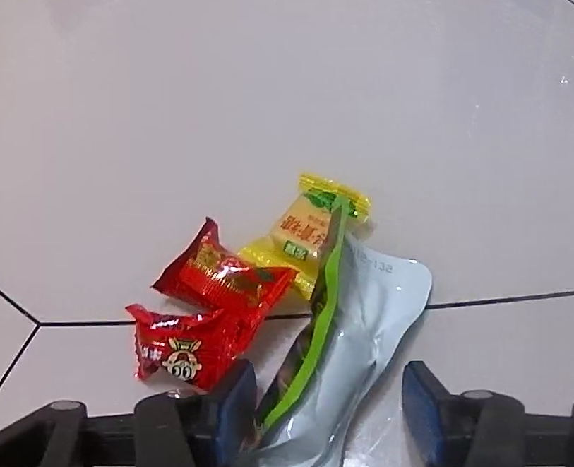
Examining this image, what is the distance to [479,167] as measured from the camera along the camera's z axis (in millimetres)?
216

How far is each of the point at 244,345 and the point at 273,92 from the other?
135mm

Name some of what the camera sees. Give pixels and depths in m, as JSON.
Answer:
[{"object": "pale table", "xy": [274, 77], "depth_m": 0.261}, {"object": "yellow packet", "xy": [305, 234], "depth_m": 0.191}, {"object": "silver pouch", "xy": [359, 333], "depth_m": 0.152}]

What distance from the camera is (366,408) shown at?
16.8cm

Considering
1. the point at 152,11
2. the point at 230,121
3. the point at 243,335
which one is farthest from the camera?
the point at 152,11

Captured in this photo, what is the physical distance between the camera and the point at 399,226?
205mm

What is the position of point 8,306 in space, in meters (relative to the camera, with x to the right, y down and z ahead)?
(-0.124, 0.032, 0.208)

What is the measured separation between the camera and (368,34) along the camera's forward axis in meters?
0.273

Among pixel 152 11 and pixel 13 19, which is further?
pixel 13 19

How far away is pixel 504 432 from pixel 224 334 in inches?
4.16

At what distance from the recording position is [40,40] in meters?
0.319

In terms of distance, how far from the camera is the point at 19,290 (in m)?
0.212

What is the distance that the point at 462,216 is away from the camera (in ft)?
0.669

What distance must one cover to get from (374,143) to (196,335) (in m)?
0.117

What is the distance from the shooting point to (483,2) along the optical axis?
282mm

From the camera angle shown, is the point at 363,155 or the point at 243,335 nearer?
the point at 243,335

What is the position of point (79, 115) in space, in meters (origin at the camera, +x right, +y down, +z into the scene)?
(-0.114, -0.064, 0.267)

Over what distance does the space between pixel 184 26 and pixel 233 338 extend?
209mm
